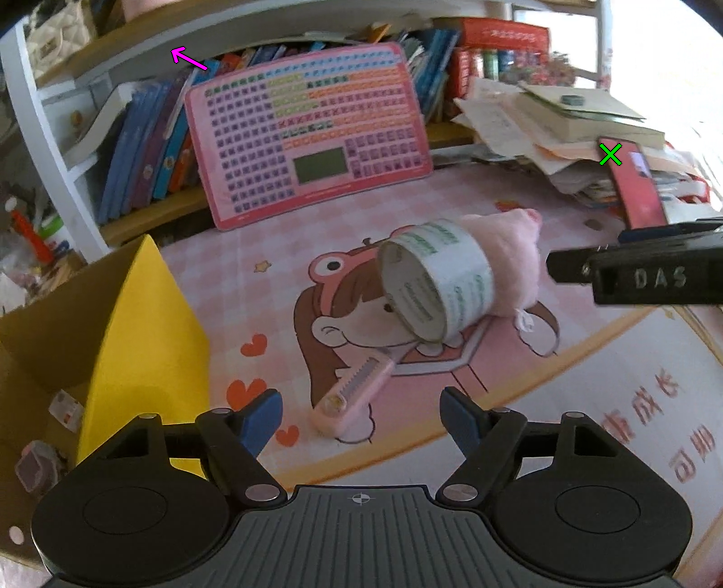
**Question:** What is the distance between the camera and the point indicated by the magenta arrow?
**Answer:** ~16.3in

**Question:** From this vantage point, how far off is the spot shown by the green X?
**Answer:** ~11.4in

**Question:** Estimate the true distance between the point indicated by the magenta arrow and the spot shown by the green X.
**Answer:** ~28.6in

